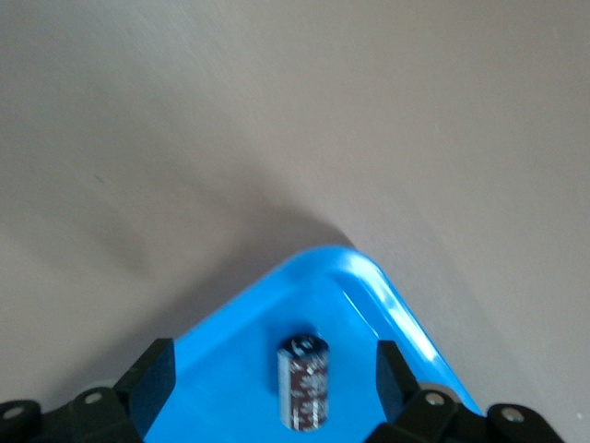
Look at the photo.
to reach the capacitor located at 304,383 do the jaws go right? yes
Looking down the gripper's axis, how far ahead of the tips is the capacitor located at 304,383 in centimetres? Tell me briefly. Roughly 2.7cm ahead of the tips.
